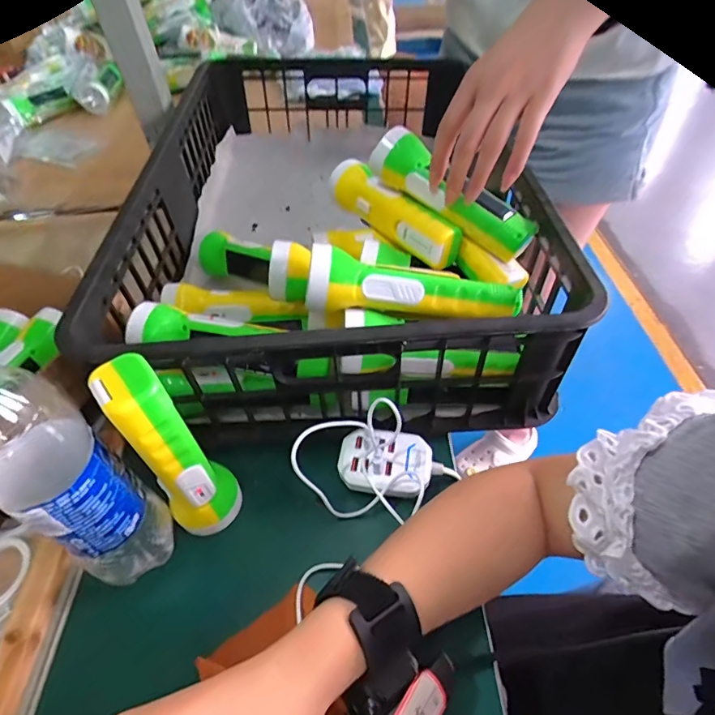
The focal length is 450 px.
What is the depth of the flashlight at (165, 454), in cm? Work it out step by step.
Edge pixels: (112, 360), (225, 529)
Actual size: about 13.9 cm
Size in the image = sqrt((225 - 112)^2 + (529 - 360)^2) = 203 px
Depth = focal length * actual size / size in the image = 450 * 13.9 / 203 = 30.8 cm
